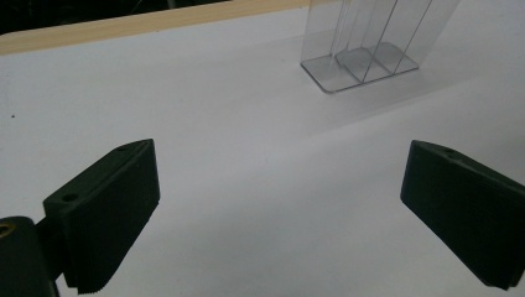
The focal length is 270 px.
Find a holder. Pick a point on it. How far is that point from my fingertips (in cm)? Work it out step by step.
Where the fingertips would meet: pixel (285, 166), depth ≈ 11.4 cm
Holder: pixel (370, 37), depth ≈ 23.3 cm
Ahead = object depth − fingertip depth = 23.3 − 11.4 = 11.9 cm
Right of the fingertips ≈ 8.5 cm
Down from the fingertips ≈ -10.4 cm
Straight-line distance = √(ahead² + right² + down²) = √(11.9² + 8.5² + (-10.4)²) = 17.9 cm
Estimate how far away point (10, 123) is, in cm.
23.1
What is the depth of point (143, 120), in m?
0.238
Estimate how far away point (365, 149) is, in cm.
22.8
